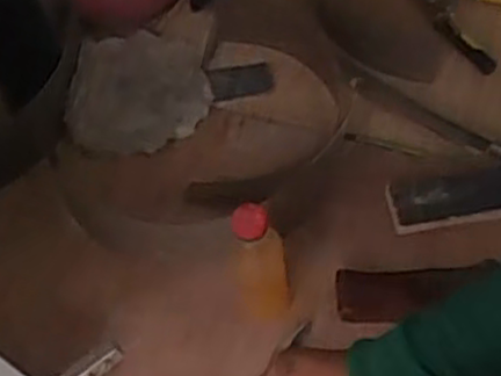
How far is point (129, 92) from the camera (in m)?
1.022
